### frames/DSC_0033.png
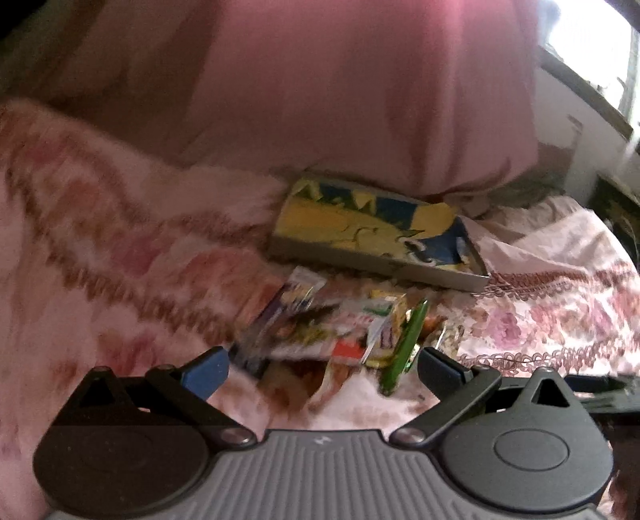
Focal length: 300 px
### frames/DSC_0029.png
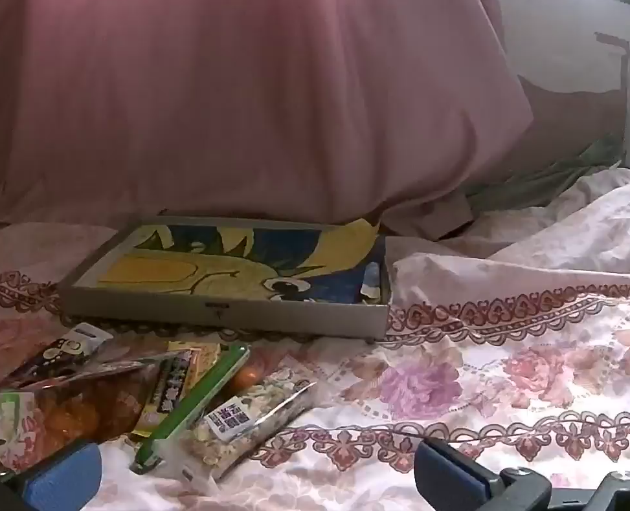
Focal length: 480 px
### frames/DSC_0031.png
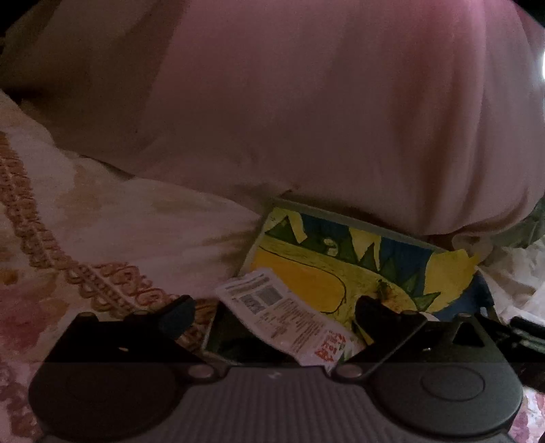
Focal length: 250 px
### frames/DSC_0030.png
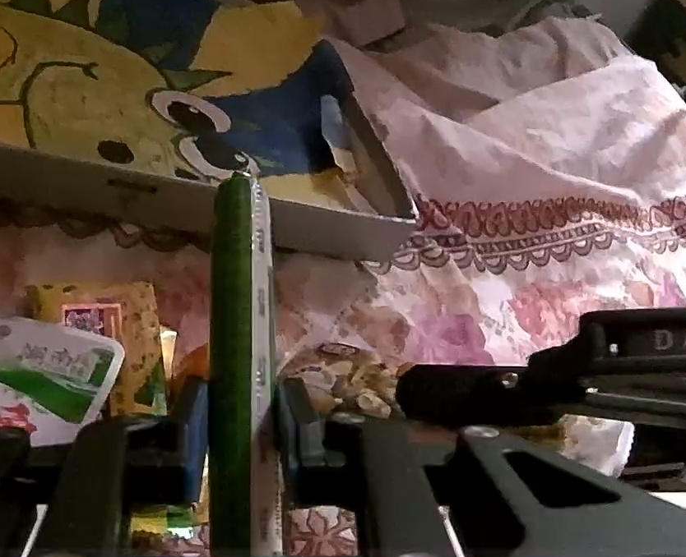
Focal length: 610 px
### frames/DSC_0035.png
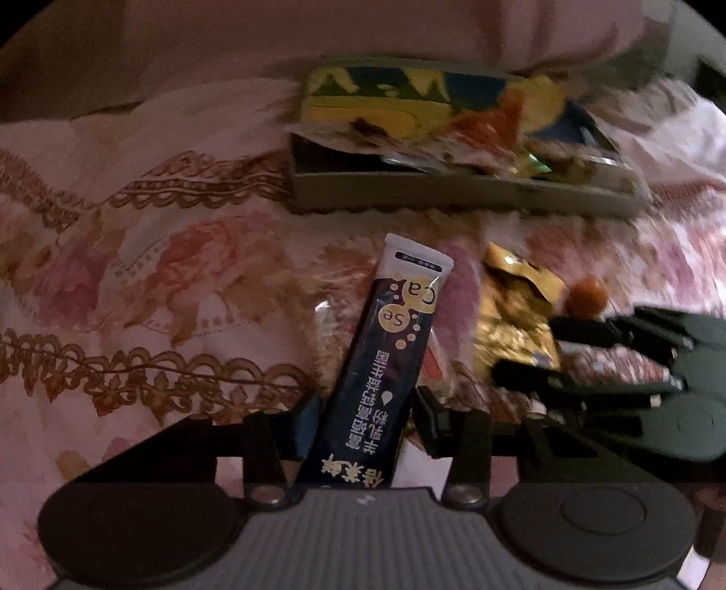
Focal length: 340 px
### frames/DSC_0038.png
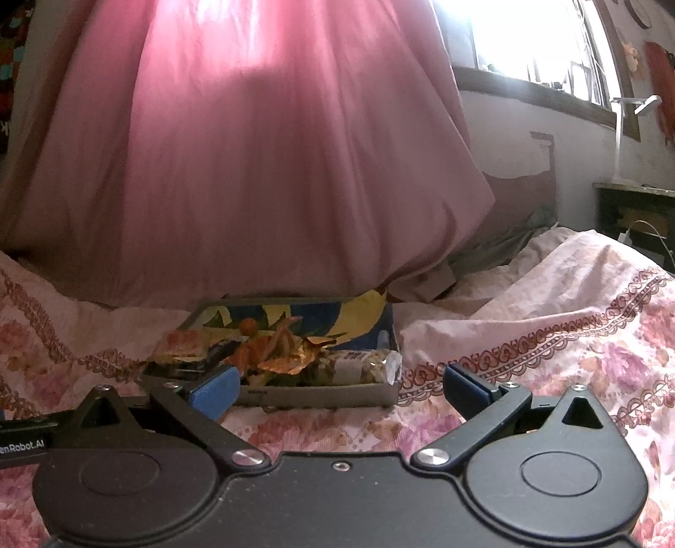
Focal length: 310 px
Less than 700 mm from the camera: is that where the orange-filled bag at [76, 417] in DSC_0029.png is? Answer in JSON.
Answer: {"result": true}
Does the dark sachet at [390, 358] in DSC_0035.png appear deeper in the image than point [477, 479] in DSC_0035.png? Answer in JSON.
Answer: {"result": true}
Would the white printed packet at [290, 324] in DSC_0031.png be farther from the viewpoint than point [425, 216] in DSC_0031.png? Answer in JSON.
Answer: {"result": false}
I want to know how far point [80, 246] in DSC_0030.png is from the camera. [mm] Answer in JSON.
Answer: {"result_mm": 269}
